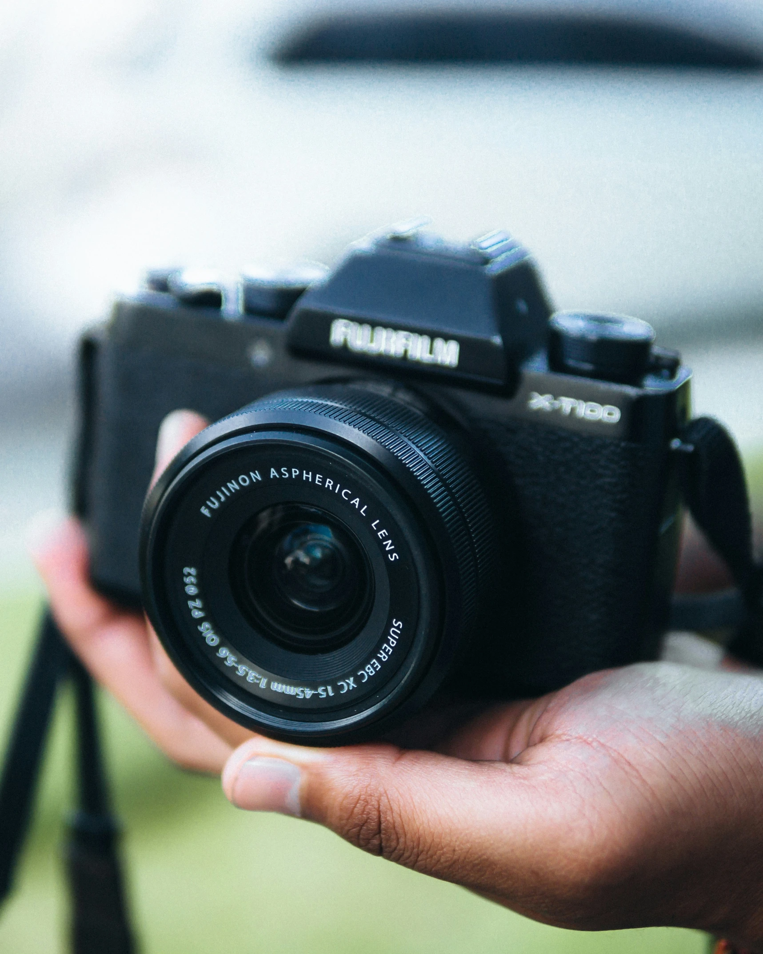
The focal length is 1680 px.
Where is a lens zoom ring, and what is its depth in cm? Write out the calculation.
Position in the image: (420, 462)
Edges: (332, 386), (492, 564)
Apparent size = sqrt((492 - 332)^2 + (564 - 386)^2) = 239 px
Real size ≈ 4.5 cm
Depth = focal length * real size / apparent size = 1680 * 4.5 / 239 = 31.6 cm
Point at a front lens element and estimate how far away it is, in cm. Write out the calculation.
Position in the image: (301, 577)
Edges: (253, 518), (352, 636)
Apparent size = sqrt((352 - 253)^2 + (636 - 518)^2) = 154 px
Real size ≈ 3.0 cm
Depth = focal length * real size / apparent size = 1680 * 3.0 / 154 = 32.7 cm
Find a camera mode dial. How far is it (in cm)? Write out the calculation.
Position in the image: (600, 345)
Edges: (549, 338), (649, 353)
Apparent size = sqrt((649 - 549)^2 + (353 - 338)^2) = 101 px
Real size ≈ 2.0 cm
Depth = focal length * real size / apparent size = 1680 * 2.0 / 101 = 33.3 cm
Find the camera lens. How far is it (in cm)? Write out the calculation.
Position in the image: (317, 561)
Edges: (226, 713), (418, 401)
Apparent size = sqrt((418 - 226)^2 + (713 - 401)^2) = 366 px
Real size ≈ 6.9 cm
Depth = focal length * real size / apparent size = 1680 * 6.9 / 366 = 31.7 cm
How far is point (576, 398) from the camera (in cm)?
32.9
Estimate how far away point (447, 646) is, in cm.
30.4
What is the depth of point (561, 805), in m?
0.294
